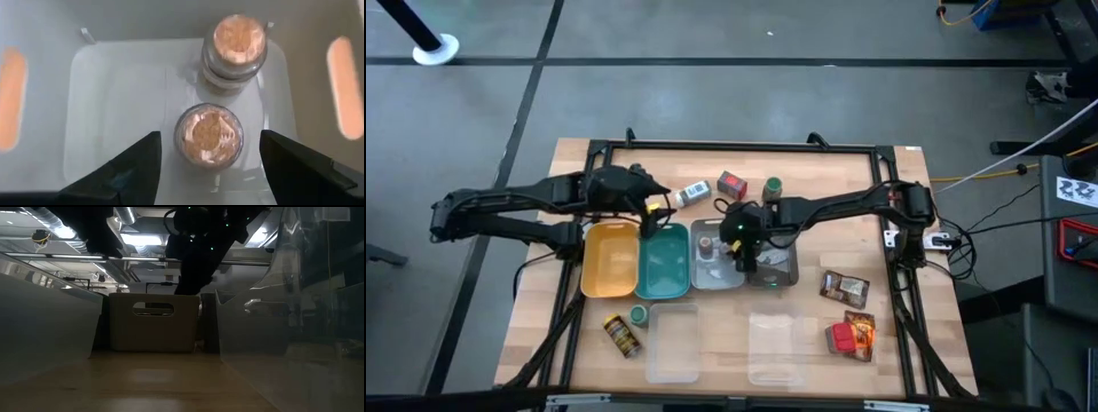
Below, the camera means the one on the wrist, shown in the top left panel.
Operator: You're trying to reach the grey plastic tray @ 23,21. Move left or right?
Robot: left
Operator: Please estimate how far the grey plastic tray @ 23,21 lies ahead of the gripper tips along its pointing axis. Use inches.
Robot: 2.0 in
